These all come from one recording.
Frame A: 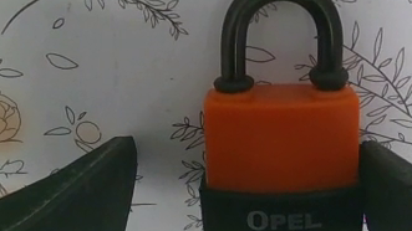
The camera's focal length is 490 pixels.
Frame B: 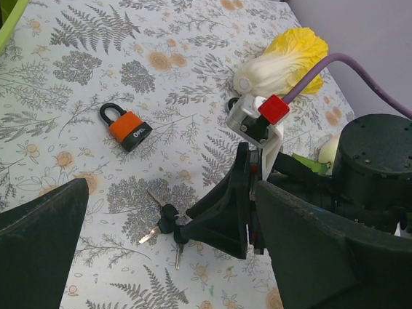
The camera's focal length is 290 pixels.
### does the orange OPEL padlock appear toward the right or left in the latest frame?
Left

